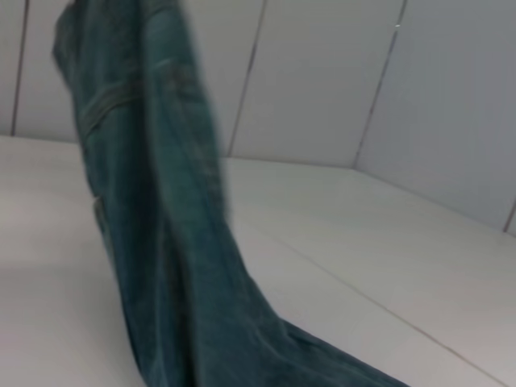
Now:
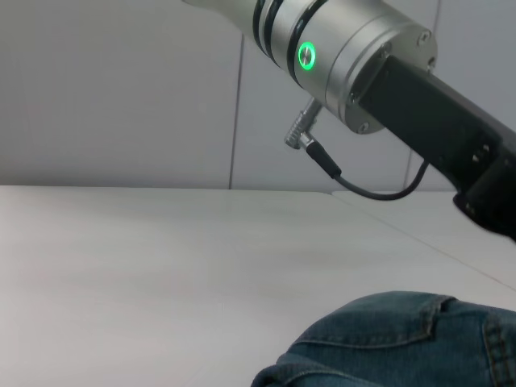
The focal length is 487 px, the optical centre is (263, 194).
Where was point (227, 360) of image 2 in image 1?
out of view
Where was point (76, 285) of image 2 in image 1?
out of view
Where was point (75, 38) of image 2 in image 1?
out of view
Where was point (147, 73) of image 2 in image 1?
out of view
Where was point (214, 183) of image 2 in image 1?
out of view
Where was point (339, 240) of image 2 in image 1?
hidden
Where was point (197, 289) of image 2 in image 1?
out of view
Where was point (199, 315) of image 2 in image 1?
out of view
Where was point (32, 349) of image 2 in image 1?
out of view
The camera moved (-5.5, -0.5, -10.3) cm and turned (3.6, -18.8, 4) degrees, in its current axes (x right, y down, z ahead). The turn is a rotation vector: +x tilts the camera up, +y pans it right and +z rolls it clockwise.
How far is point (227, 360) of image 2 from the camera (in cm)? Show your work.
Match in image 1: out of view, so can't triangulate
Depth by eye: about 35.7 cm
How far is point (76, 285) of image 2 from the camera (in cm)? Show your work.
Match in image 1: out of view, so can't triangulate
Depth by eye: about 44.2 cm
